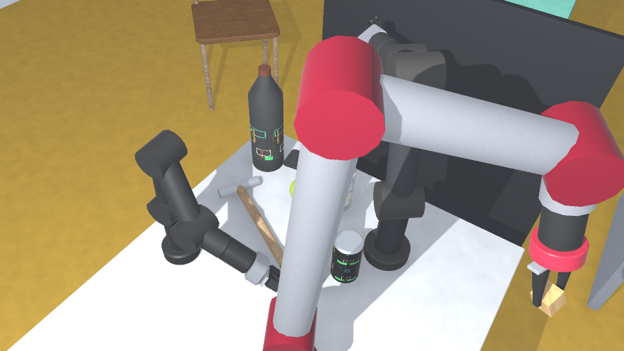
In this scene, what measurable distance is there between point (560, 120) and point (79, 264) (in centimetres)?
205.0

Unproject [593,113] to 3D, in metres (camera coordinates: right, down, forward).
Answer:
(0.335, -0.074, 0.594)

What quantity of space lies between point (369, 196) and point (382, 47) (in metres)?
0.394

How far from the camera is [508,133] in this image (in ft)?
1.760

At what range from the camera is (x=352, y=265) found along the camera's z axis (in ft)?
3.568

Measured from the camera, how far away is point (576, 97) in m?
1.262

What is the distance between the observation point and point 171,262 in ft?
3.784

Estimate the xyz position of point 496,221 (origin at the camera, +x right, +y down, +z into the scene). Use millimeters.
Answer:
(614, 152, 1661)

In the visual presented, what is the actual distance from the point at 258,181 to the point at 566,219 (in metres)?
0.838

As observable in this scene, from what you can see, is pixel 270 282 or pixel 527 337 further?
pixel 527 337

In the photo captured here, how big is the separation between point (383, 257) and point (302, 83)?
2.416 ft

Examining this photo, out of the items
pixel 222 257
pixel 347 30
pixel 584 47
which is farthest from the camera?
pixel 347 30

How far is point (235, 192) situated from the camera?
130.8 centimetres

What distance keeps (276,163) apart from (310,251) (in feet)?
2.403

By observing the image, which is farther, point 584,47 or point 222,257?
point 584,47

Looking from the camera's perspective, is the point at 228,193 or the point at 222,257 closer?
the point at 222,257

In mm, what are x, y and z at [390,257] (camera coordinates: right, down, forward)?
(181, 189, 1154)

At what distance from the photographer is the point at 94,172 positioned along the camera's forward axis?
250.4 centimetres

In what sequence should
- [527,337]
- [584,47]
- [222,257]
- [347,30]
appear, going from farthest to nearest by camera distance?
[527,337]
[347,30]
[584,47]
[222,257]

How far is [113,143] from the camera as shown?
104.49 inches

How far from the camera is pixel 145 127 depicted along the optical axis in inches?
108.50

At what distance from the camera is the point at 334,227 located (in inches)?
24.79

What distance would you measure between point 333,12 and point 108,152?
63.40 inches
